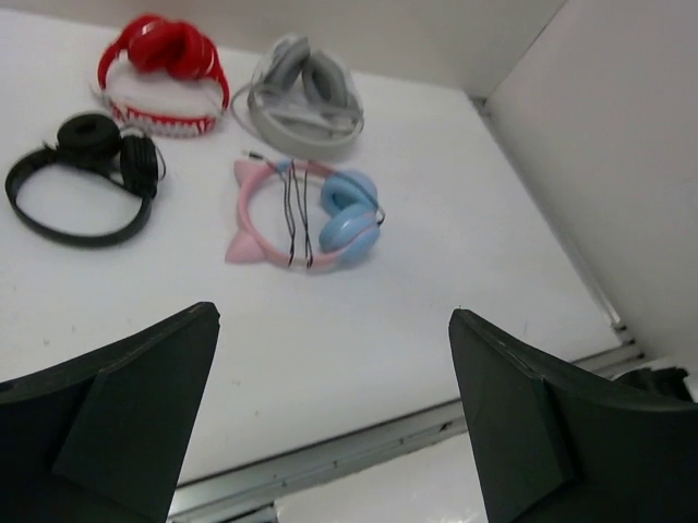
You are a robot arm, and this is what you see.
**Question:** Grasp planning: width of the headphones near (91, 141) in inches? Round it. Number only.
**Answer:** 6

**Question:** What's the camera's distance to the pink cat ear near (243, 250) in inches? Round it. Number only.
**Answer:** 22

**Question:** From where this photo was taken, how far away is the headphones near (91, 141) in inches? Round it. Number only.
**Answer:** 20

**Question:** Before the grasp: does the pink cat ear near (243, 250) fit within a 0.62 inches grip aperture?
**Answer:** nope

